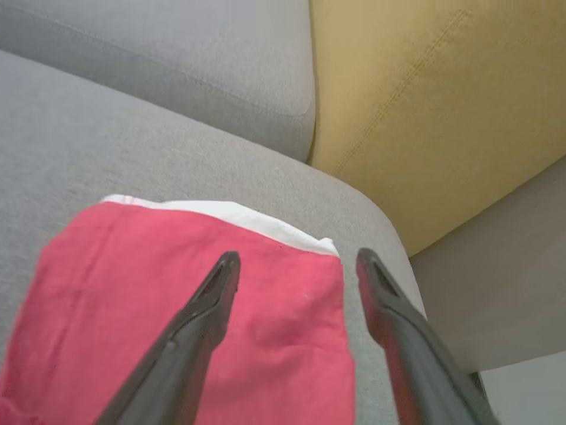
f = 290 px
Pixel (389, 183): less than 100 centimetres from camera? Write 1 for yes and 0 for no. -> 1
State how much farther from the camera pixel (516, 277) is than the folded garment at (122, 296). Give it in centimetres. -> Pixel (516, 277) sits 27.3 centimetres further back.
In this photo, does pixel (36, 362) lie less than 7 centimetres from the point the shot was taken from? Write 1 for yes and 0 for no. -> 0
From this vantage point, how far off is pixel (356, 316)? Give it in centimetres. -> I'd estimate 23.2 centimetres.
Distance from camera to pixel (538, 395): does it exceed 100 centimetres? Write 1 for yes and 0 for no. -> 0
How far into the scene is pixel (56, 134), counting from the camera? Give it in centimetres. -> Roughly 22.2 centimetres.
